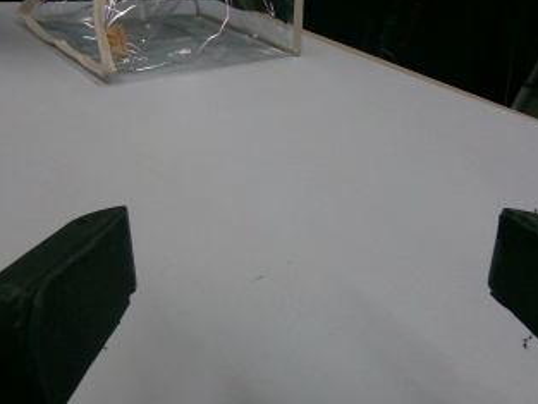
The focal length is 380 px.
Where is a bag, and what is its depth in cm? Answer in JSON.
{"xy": [121, 30], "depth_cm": 35.2}
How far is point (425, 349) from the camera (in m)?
0.159
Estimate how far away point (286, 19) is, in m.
0.462
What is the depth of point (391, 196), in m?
0.249
